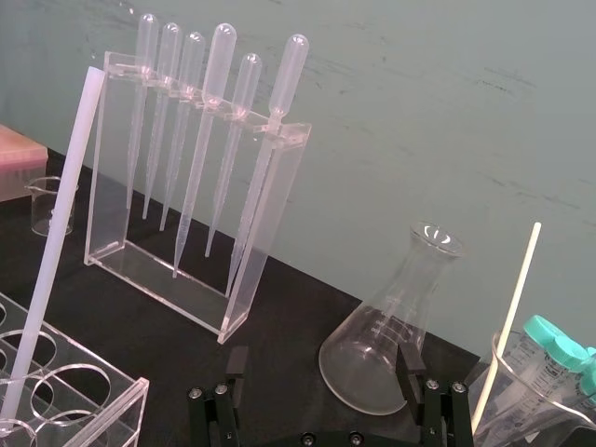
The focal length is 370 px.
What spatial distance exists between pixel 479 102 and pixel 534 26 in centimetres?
11.6

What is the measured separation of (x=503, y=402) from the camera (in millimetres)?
260

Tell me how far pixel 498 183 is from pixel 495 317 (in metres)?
0.241

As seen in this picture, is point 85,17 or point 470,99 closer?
point 470,99

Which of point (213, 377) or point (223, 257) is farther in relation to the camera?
point (223, 257)

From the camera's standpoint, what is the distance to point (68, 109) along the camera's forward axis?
2.728ft

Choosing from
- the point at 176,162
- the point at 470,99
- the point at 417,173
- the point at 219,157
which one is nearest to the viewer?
the point at 176,162

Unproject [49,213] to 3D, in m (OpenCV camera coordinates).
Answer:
(-0.241, -0.015, 0.348)

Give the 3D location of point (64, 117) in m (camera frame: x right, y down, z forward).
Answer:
(-0.551, -0.260, 0.845)

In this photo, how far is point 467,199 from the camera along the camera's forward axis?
1.992ft

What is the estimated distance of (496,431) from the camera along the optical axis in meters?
0.265

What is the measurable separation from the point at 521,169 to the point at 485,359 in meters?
0.397

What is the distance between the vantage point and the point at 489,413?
270 millimetres

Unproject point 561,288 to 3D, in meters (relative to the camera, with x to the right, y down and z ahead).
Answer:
(0.429, 0.097, 0.601)

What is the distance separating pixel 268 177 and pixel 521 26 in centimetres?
49.3

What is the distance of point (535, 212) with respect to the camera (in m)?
0.579

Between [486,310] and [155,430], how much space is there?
600mm

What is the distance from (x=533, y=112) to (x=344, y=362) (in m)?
0.483

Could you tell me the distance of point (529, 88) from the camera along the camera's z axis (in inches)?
20.90

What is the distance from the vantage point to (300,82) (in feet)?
2.097

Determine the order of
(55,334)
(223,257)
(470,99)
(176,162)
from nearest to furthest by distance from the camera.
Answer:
(55,334), (176,162), (223,257), (470,99)

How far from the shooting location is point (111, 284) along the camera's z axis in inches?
12.79

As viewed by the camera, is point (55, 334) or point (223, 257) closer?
point (55, 334)
